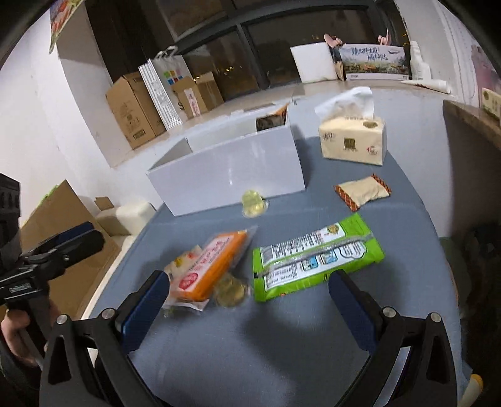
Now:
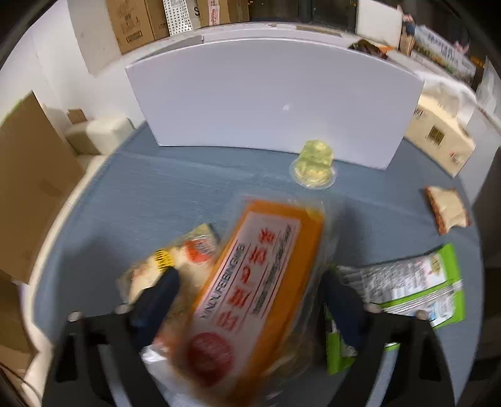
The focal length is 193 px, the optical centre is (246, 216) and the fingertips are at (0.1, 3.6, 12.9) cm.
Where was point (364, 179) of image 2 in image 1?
[288, 201]
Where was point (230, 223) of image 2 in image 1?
[207, 243]
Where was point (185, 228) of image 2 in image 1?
[188, 249]
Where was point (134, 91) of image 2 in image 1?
[153, 185]
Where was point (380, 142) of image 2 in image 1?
[288, 176]
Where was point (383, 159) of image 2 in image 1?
[299, 184]
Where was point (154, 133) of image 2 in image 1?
[170, 209]
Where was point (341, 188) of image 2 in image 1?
[272, 211]
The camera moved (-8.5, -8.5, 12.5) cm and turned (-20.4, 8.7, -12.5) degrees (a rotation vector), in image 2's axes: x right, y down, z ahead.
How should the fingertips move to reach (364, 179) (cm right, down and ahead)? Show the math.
In image 1: (288, 201)
Lens distortion: too large to triangulate
Depth ≈ 17.1 cm
Right of the camera ≈ 12.3 cm
Down from the camera ≈ -3.8 cm
From the fingertips = (right, down, depth) - fingertips = (12.3, -3.8, 17.1) - (0.1, 3.6, 12.9) = (12.2, -7.4, 4.2) cm
Is that point where the fingertips would close? no
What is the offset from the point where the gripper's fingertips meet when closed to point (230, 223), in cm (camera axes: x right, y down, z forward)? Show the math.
In image 1: (207, 243)
Lens distortion: small
Corrected for the turn = (207, 243) rotated by (20.4, -8.7, 12.5) degrees = (176, 160)
Parallax in y = 160 - 223 = -63 px
Pixels from centre = 160 - 216 = -56 px
Depth = (focal length · move down - pixels from centre · move ahead) / parallax = (193 · (-8.5) - (-56) · 12.5) / (-63) = (-1640.5 - (-700)) / (-63) = -940.5 / (-63) = 14.9 cm
Right of the camera = (x - centre x) · depth / focal length = (230 - 246) · 14.9 / 193 = -1.2 cm
Down from the camera = (y - centre y) · depth / focal length = (223 - 216) · 14.9 / 193 = 0.5 cm
From the fingertips = (right, down, depth) - fingertips = (-1.2, 0.5, 14.9) - (0.1, 3.6, 12.9) = (-1.3, -3.1, 2.0) cm
Is that point where the fingertips would close? no
